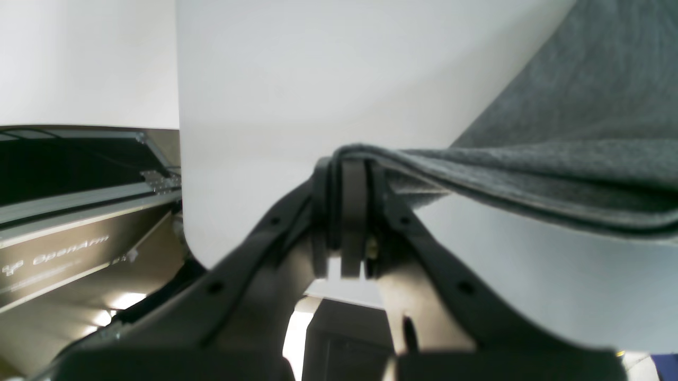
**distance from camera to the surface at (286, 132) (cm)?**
~24.9 cm.

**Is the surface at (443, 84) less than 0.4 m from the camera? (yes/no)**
Yes.

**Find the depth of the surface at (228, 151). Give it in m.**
~0.267 m.

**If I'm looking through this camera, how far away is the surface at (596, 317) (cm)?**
~20.6 cm.

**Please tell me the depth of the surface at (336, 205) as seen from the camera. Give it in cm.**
~9.7 cm.

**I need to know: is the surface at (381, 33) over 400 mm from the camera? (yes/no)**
No.

